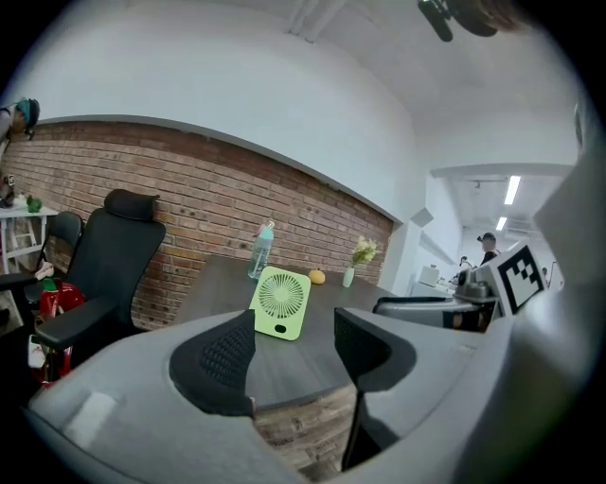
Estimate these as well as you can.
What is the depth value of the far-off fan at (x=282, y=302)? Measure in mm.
333 mm
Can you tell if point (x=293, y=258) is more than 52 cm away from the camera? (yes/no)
Yes
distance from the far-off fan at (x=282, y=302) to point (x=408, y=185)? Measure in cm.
184.6 cm
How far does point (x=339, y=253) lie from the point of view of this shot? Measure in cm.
120.9 cm
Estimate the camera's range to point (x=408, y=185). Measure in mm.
1374 mm
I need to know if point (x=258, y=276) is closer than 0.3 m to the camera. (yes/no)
No
